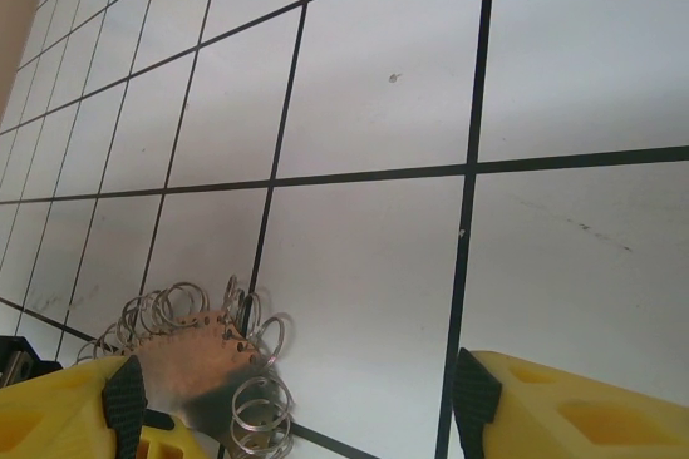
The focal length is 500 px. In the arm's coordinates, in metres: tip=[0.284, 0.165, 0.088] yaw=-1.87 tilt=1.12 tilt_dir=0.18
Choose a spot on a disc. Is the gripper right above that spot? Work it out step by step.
Disc: at (193, 361)
Where the gripper would land: (485, 397)
Error right in the image ≈ -0.137 m
Error up in the image ≈ 0.025 m
Image right, in the arm's axes = (cos(yaw), sin(yaw)) = (cos(-1.87), sin(-1.87)) = (-0.295, -0.956)
Image up, in the arm's axes = (-sin(yaw), cos(yaw)) = (0.956, -0.295)
Move = error right × image right + error up × image up = -0.137 × (-0.295, -0.956) + 0.025 × (0.956, -0.295) = (0.064, 0.124) m
New position = tip + move = (0.284, 0.165) + (0.064, 0.124) = (0.348, 0.289) m
Distance to move = √(0.064² + 0.124²) = 0.140 m
Lined up (within 0.02 m)? 0.140 ≥ 0.02, so no
